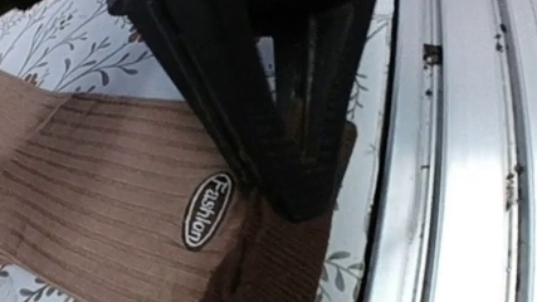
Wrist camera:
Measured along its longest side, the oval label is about 27 millimeters.
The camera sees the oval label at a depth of 134 millimeters.
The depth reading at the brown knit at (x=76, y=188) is 147 millimeters.
